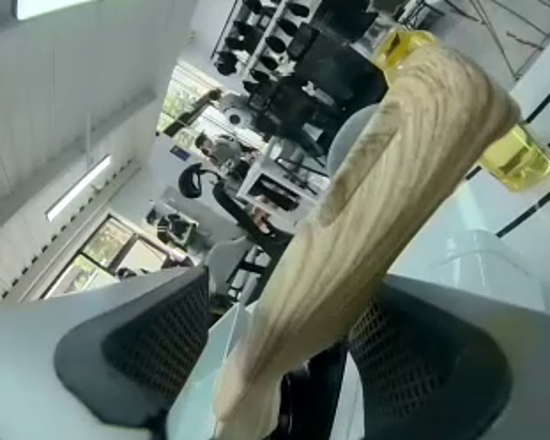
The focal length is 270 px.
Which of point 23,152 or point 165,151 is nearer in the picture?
point 23,152

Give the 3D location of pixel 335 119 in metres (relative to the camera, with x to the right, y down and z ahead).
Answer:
(0.478, -0.767, 1.945)

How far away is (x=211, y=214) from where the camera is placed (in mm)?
5019

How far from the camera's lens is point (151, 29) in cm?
266.4

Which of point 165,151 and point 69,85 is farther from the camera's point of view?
point 165,151

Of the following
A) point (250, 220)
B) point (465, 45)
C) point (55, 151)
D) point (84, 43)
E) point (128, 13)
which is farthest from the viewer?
point (55, 151)

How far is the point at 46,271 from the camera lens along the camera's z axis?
3621mm

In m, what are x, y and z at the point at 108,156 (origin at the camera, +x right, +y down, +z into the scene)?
(-2.306, -0.767, 3.265)

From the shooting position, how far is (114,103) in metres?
3.113

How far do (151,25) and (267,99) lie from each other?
231.3cm

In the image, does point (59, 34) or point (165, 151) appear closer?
point (59, 34)

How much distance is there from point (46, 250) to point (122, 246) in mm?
1280

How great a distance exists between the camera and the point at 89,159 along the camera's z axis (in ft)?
11.059

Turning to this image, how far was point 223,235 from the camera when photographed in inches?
196.15

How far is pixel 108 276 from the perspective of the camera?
4275 mm

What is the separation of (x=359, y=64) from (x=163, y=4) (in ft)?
8.888

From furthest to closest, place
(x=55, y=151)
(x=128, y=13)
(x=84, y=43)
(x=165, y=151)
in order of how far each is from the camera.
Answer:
(x=165, y=151) → (x=55, y=151) → (x=128, y=13) → (x=84, y=43)

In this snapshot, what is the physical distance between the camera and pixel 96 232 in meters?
4.322

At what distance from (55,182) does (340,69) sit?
10.905 feet

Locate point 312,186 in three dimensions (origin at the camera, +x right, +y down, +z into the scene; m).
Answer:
(0.437, -0.383, 3.120)

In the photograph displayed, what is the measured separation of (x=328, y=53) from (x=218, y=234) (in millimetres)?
3795

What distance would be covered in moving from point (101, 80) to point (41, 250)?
2907mm

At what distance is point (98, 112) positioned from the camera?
289.7 centimetres
